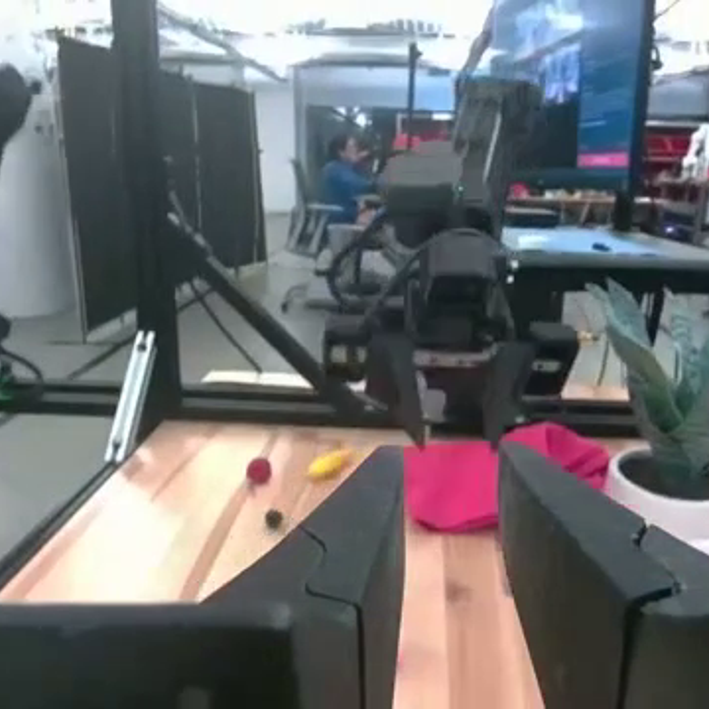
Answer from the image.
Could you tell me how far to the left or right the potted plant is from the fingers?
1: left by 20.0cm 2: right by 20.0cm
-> 2: right by 20.0cm
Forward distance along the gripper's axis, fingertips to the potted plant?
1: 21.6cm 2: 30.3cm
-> 2: 30.3cm
